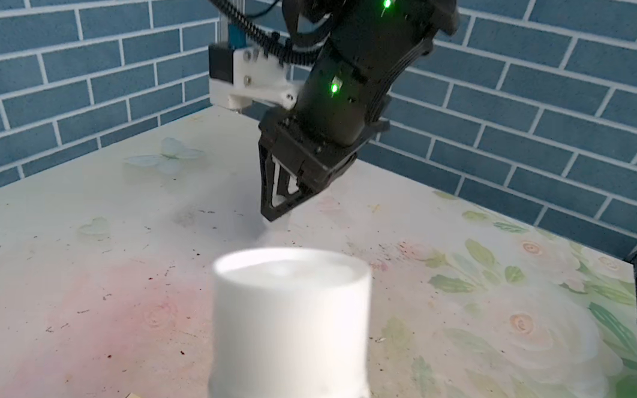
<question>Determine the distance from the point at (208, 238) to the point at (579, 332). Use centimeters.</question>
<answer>about 41.3 cm</answer>
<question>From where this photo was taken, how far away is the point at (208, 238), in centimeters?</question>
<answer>about 46.0 cm</answer>
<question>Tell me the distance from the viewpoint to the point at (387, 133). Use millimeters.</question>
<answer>about 726 mm</answer>
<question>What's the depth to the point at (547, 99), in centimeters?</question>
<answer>about 60.0 cm</answer>
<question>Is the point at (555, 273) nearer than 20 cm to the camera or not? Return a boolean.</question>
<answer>false</answer>
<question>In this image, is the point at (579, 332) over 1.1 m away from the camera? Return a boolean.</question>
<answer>false</answer>
